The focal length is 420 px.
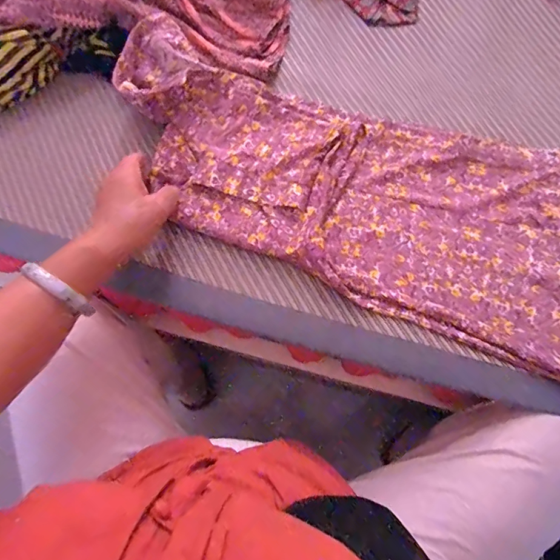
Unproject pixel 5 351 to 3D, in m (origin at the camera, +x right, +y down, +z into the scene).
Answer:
(-0.223, 0.058, 0.356)

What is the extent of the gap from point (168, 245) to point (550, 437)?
46.1 cm

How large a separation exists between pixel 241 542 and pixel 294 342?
1.102 feet

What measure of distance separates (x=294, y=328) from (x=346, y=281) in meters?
0.148

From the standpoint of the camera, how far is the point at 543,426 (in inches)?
16.71

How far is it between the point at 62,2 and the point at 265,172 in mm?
312

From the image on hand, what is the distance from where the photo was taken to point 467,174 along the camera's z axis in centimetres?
51.5

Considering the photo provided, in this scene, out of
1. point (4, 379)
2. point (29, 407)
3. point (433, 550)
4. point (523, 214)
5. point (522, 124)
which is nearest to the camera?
point (4, 379)

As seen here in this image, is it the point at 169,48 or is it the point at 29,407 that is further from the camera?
the point at 169,48

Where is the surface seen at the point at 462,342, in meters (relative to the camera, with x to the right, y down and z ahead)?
(0.207, 0.070, 0.464)

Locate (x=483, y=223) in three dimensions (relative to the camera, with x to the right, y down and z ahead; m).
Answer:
(0.250, -0.070, 0.500)

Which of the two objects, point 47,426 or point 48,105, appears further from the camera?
point 48,105

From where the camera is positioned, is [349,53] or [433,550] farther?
[349,53]

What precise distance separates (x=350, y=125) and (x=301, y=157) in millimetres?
81

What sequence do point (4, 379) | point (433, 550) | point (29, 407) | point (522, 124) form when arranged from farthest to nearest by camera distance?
point (522, 124)
point (29, 407)
point (433, 550)
point (4, 379)

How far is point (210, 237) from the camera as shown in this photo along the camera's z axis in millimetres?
498

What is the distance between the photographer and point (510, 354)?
45.5cm

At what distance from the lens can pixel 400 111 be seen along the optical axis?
591 mm

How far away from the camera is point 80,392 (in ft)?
1.625

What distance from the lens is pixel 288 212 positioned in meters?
0.496

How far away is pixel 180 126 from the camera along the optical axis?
517mm

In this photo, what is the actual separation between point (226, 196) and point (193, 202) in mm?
39

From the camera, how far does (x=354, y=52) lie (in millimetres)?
587
